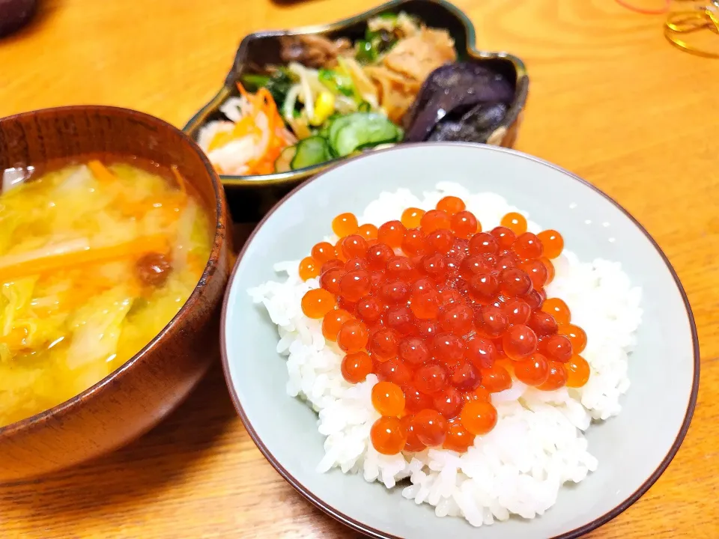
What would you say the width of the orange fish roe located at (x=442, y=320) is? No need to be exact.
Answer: ~76 millimeters
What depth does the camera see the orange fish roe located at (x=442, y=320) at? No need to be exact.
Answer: ~177 millimeters
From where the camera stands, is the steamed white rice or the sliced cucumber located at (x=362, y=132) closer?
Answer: The steamed white rice
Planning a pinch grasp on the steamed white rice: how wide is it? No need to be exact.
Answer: ~84 millimeters
